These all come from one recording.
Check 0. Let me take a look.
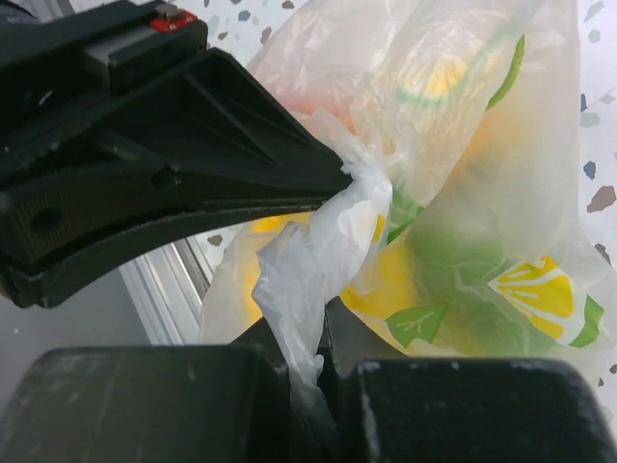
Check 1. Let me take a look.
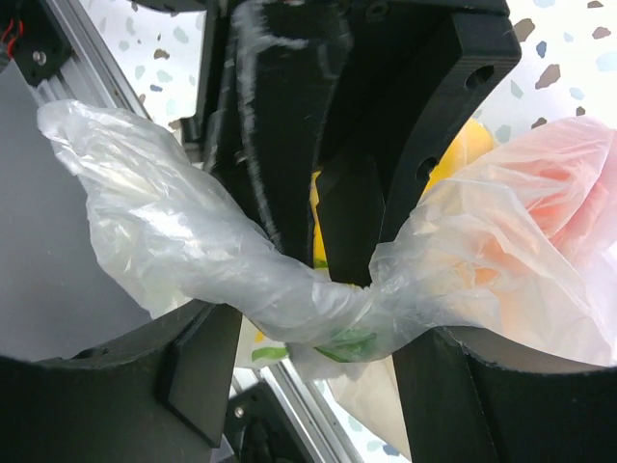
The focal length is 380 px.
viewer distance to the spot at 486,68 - 3.8 inches
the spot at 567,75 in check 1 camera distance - 10.9 inches
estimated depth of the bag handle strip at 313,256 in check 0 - 4.8 inches
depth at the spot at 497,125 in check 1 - 11.6 inches
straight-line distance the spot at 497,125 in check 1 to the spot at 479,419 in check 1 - 11.2 inches
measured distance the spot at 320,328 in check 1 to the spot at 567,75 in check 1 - 11.4 inches
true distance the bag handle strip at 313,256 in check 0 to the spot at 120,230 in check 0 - 2.4 inches
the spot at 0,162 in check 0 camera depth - 3.5 inches
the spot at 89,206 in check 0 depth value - 4.0 inches
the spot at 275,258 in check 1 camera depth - 4.4 inches
